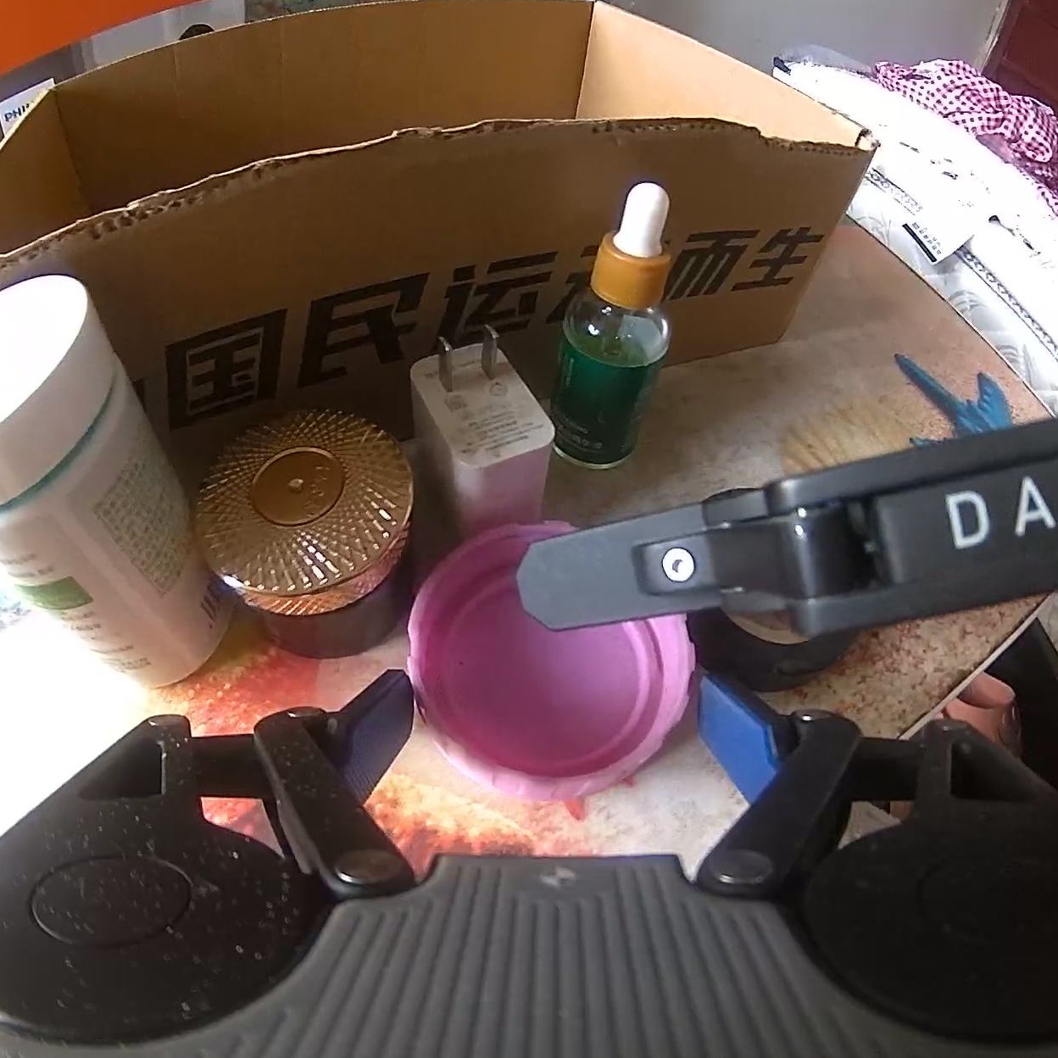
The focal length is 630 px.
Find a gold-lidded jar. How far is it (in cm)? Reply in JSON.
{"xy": [307, 504], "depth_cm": 14.9}
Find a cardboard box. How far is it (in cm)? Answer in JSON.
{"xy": [288, 203], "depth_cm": 12.3}
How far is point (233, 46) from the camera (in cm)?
22.0
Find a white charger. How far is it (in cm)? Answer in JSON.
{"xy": [481, 428], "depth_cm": 16.5}
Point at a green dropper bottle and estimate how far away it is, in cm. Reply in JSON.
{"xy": [614, 344], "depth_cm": 18.0}
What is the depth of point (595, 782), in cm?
14.2
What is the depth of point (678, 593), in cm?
10.8
